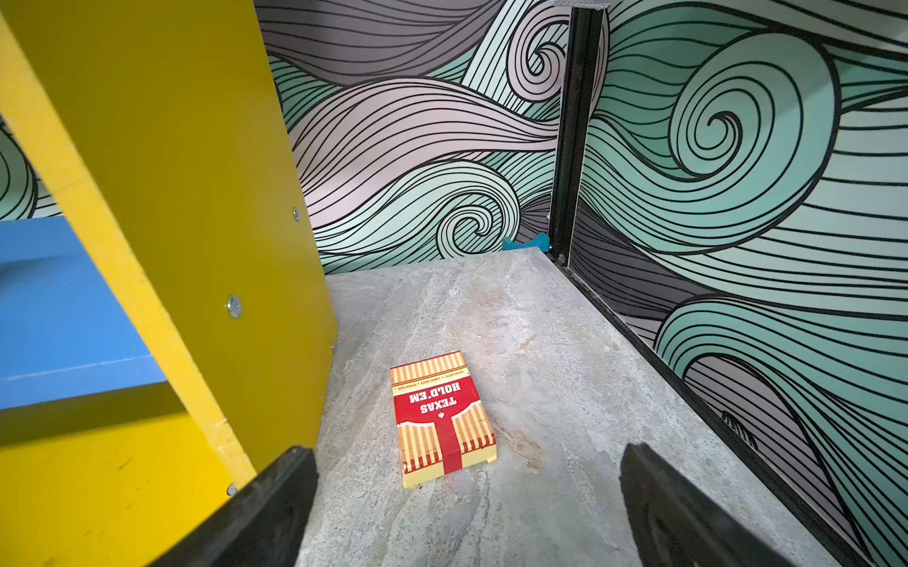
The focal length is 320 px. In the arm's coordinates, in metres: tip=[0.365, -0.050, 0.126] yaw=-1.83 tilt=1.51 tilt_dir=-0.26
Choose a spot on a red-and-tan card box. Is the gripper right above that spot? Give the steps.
Red-and-tan card box: pixel (446, 435)
Where the gripper would land: below the picture
Gap right in the picture: about -0.016 m
Gap up in the picture: about 0.084 m
Picture right, in the arm's axes = (cos(yaw), sin(yaw)) = (cos(-1.83), sin(-1.83)) = (-0.256, -0.967)
Picture up, in the arm's axes = (-sin(yaw), cos(yaw)) = (0.967, -0.256)
Move = gap right * picture right + gap up * picture up = -0.016 * (-0.256, -0.967) + 0.084 * (0.967, -0.256) = (0.085, -0.006) m
Target = tip + move = (0.365, -0.050) + (0.085, -0.006) = (0.450, -0.056) m
Distance to move = sqrt(0.085^2 + (-0.006)^2) = 0.085 m
Lined up (within 0.02 m)? 0.085 >= 0.02, so no
